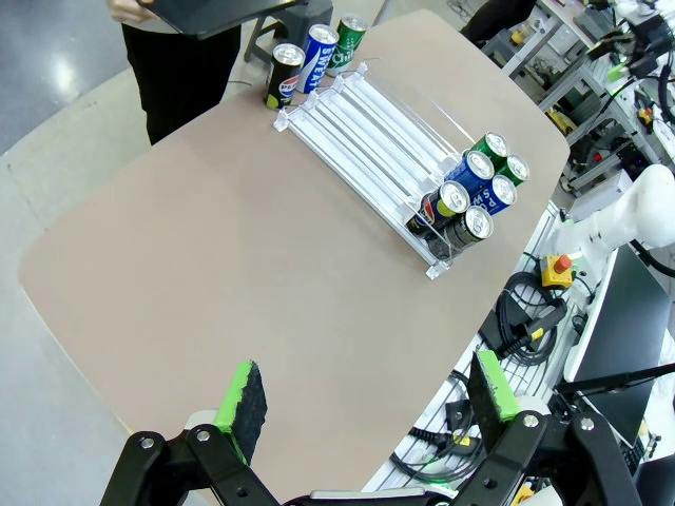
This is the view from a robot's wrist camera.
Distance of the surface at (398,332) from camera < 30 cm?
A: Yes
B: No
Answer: B
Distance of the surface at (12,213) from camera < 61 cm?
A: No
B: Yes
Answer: A
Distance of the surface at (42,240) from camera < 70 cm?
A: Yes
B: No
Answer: A
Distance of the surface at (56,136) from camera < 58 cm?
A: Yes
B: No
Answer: B
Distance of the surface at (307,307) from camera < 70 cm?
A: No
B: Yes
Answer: B
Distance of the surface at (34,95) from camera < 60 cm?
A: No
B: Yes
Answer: A
